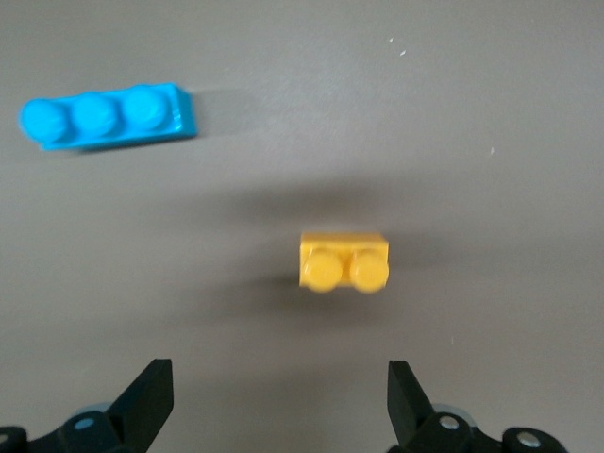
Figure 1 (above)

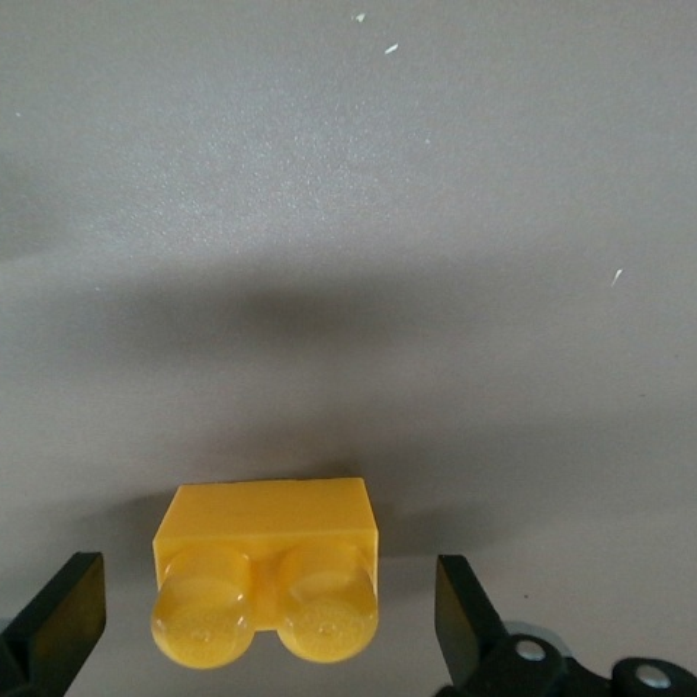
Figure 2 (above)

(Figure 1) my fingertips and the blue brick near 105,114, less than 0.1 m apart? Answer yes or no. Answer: no
